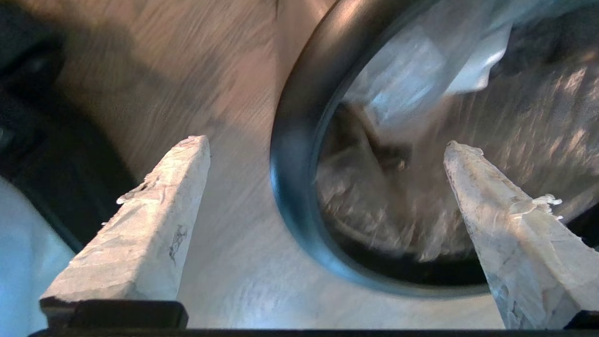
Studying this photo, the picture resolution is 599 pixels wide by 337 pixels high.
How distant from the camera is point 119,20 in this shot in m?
0.385

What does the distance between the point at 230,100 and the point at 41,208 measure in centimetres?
25.4

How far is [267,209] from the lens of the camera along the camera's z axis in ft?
1.949

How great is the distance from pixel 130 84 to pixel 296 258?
461 millimetres

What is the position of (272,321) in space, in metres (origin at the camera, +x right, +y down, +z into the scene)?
(-0.072, 0.407, 0.839)

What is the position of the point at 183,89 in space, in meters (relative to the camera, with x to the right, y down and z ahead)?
(-0.160, -0.108, 0.438)

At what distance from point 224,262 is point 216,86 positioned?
0.410 meters

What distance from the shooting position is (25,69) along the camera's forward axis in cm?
34.0

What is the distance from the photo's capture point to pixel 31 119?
28.8 centimetres

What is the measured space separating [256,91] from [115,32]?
0.609 feet

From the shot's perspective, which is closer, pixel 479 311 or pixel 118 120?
pixel 118 120

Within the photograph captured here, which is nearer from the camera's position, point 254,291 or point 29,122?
point 29,122

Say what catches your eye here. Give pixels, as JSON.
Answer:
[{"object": "trash bag", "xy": [429, 75]}]

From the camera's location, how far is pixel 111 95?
1.459 ft

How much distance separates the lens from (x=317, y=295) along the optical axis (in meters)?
0.775

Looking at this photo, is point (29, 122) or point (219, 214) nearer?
point (29, 122)

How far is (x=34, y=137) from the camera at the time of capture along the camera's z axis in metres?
0.281

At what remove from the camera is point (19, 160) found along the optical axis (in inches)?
10.28
